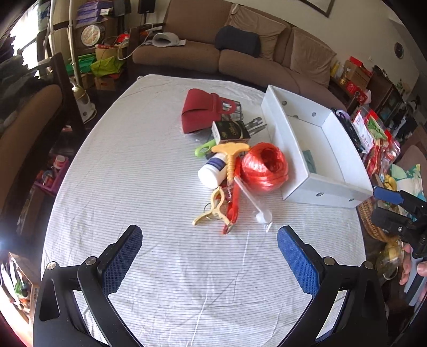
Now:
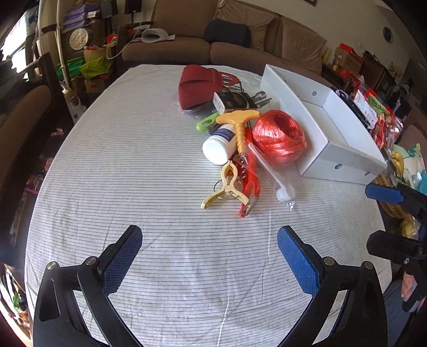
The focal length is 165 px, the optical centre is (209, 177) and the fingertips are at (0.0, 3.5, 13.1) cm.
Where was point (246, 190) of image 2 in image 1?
[229, 213]
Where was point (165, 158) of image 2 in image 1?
[167, 178]
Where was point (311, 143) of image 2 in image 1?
[295, 173]
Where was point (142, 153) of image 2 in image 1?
[147, 172]
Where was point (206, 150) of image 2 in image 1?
[201, 176]
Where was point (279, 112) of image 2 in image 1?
[268, 145]
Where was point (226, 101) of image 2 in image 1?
[222, 132]
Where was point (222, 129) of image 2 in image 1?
[216, 159]
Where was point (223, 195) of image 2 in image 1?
[211, 216]
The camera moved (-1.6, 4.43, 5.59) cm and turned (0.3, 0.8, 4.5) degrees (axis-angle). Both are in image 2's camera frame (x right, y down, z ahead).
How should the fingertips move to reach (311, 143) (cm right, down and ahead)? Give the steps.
In image 1: (295, 173)
Lens distortion: too large to triangulate
Depth ≈ 26.2 cm
Right of the camera ≈ 19.1 cm
Down from the camera ≈ -6.4 cm
From the fingertips = (right, down, depth) − fingertips = (19.1, -6.4, 26.2) − (0.0, 3.5, 13.1) = (19.1, -9.9, 13.1) cm
Between the fingers? no
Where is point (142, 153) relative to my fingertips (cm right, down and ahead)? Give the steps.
In image 1: (147, 172)
Lens distortion: too large to triangulate
Depth ≈ 26.7 cm
Right of the camera ≈ -11.8 cm
Down from the camera ≈ -4.2 cm
From the fingertips = (right, down, depth) − fingertips = (-11.8, -4.2, 26.7) − (0.0, 3.5, 13.1) = (-11.8, -7.7, 13.6) cm
Between the fingers? no
